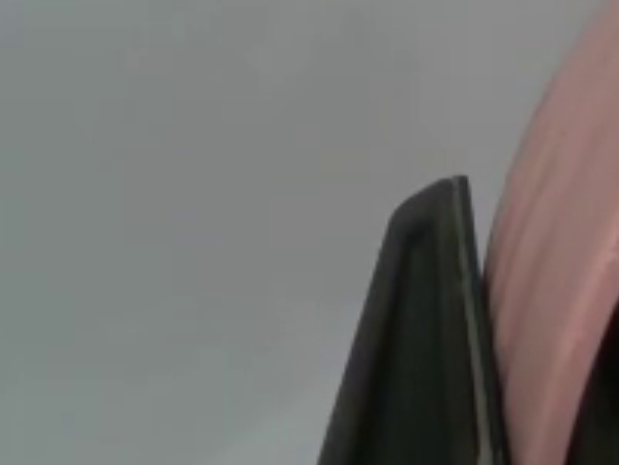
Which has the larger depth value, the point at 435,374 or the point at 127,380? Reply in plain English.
The more distant is the point at 127,380.
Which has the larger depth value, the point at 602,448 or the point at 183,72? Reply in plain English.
The more distant is the point at 183,72.
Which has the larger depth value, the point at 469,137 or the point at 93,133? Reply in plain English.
The more distant is the point at 469,137.
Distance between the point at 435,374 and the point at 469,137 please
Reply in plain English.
roughly 20.2 cm
